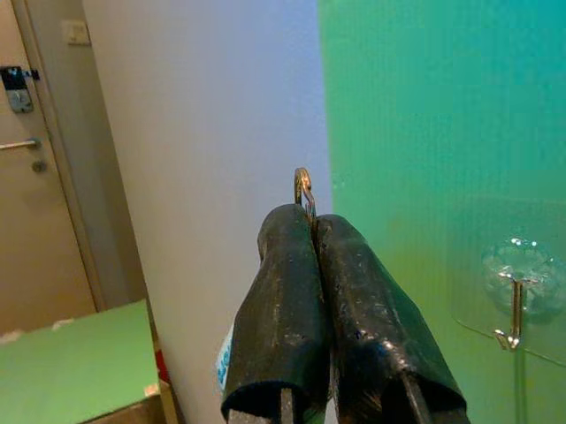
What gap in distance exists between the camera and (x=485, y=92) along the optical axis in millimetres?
116

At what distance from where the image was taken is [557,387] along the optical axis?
11.7 centimetres

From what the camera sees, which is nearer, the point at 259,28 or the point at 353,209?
the point at 353,209

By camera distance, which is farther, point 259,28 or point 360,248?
point 259,28

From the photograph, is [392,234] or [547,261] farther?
[392,234]

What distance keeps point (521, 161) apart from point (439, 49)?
48mm

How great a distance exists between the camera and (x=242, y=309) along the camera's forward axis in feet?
0.213

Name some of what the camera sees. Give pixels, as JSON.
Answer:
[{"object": "key ring", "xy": [302, 187]}]

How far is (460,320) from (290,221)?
0.098m

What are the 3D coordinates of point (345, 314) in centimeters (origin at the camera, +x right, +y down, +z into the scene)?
(1.1, 1.9, 6.1)

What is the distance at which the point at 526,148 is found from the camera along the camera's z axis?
110mm

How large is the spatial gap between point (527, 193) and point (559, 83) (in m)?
0.033

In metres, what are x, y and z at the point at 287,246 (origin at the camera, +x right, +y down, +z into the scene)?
(0.001, 0.008, 0.074)

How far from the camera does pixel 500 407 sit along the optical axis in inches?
5.26

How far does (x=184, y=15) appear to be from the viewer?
0.323 meters

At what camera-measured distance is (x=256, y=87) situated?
246 millimetres

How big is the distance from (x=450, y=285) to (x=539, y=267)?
3.4 centimetres

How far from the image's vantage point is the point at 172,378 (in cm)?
83.5
